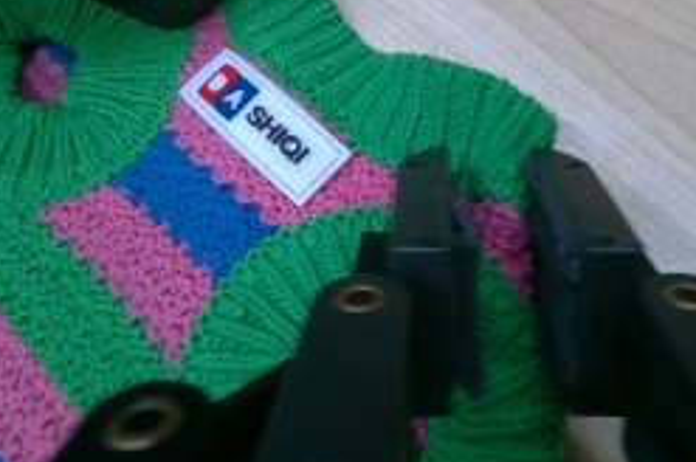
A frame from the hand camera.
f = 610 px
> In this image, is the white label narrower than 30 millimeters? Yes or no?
Yes
